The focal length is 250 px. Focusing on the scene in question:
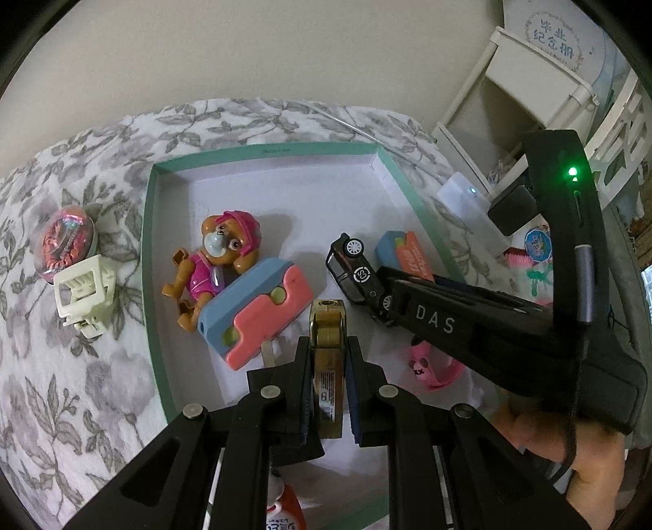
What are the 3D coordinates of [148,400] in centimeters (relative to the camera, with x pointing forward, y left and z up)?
(12.1, 11.7, -7.9)

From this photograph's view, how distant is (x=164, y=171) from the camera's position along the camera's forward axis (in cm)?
17.1

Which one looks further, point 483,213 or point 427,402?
point 483,213

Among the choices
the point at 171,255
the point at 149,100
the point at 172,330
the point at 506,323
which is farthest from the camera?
the point at 149,100

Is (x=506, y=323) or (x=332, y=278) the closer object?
(x=506, y=323)

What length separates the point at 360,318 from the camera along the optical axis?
0.182m

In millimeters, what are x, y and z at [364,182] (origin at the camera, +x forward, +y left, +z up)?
(249, -42, 104)

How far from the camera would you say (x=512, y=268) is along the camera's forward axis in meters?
0.287

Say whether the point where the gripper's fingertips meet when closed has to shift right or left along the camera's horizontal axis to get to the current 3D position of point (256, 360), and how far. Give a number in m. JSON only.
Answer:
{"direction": "left", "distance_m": 0.044}

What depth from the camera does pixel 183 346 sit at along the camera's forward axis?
0.141 m

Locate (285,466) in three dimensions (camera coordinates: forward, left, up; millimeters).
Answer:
(126, 25, -118)

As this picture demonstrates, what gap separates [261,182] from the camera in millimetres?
213

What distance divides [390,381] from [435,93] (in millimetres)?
497

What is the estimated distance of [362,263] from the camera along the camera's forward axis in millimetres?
163

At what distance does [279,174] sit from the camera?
0.727 feet

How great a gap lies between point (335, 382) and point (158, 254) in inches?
5.92

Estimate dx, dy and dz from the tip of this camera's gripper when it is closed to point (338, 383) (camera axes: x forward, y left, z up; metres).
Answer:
(-0.018, -0.006, -0.014)

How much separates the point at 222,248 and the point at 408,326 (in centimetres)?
11.3

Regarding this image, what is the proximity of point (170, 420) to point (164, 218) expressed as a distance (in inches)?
6.05

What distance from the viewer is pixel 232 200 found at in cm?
19.7

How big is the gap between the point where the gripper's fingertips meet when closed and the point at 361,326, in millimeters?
56

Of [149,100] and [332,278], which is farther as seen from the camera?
[149,100]

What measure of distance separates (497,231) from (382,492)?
299 mm

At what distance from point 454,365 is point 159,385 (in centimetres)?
20.9

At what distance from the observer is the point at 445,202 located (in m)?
0.280

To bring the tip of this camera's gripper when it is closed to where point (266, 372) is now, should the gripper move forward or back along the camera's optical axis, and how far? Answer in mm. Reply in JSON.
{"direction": "back", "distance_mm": 18}

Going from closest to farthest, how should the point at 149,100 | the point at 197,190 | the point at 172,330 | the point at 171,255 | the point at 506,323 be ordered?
the point at 506,323 → the point at 172,330 → the point at 171,255 → the point at 197,190 → the point at 149,100
